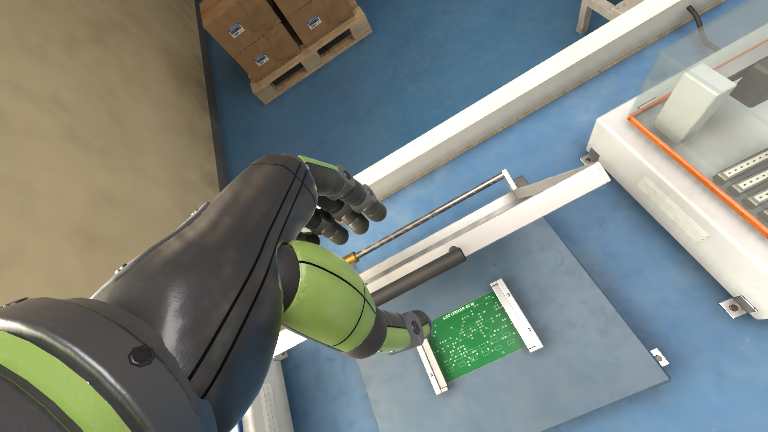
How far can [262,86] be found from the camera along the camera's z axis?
231.8 centimetres

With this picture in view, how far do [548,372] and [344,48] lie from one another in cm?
243.7

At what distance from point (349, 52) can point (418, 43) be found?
0.547m

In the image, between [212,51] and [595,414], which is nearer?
[595,414]

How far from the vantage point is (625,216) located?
55.1cm

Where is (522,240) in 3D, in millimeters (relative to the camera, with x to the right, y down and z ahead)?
(252, 45, 561)

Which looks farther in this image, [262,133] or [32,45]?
[262,133]

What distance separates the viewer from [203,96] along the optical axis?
2.578 metres

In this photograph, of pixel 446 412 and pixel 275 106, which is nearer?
pixel 446 412

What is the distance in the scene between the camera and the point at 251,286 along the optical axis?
0.078 metres

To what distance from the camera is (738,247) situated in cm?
40.5

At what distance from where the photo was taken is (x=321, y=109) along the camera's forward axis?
218.1 cm

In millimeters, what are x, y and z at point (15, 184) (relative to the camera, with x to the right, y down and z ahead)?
(-1274, -109, 1065)

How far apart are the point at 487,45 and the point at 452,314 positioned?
1.827 m

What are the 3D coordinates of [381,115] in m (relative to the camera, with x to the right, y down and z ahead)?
(-0.016, -0.636, 1.949)

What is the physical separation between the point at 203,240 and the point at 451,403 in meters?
0.547

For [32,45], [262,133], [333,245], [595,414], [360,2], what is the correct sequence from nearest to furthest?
[595,414], [333,245], [32,45], [262,133], [360,2]

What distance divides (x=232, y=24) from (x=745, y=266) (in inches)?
98.38

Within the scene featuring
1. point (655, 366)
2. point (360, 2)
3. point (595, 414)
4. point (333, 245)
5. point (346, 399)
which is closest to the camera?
point (655, 366)

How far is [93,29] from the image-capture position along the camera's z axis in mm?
1806

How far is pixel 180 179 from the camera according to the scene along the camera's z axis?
181.6 cm

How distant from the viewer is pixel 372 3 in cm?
242.6

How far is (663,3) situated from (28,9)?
8.127ft
